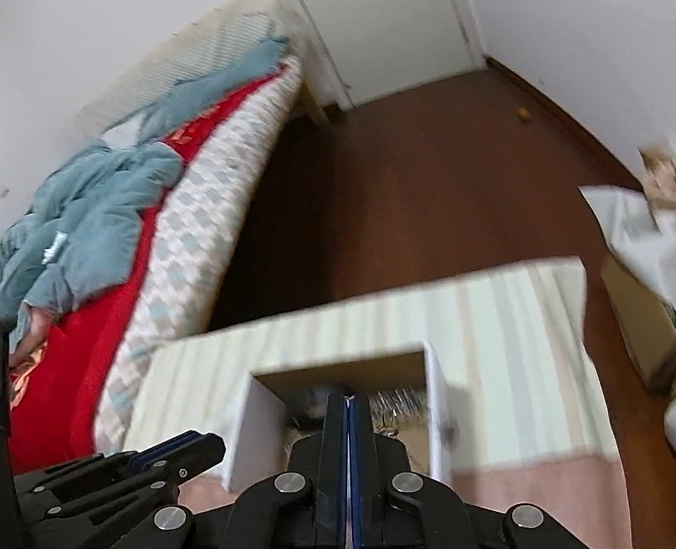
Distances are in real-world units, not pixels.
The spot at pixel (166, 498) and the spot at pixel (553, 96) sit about 1736 mm from each other.
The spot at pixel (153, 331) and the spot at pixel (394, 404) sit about 442 mm from each other.
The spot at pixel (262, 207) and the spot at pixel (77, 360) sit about 1294 mm from each other.
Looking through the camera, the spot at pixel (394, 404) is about 346 mm away.
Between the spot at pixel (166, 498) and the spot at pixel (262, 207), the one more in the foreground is the spot at pixel (166, 498).
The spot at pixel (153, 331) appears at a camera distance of 593 mm.
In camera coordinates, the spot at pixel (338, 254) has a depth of 1299 mm.
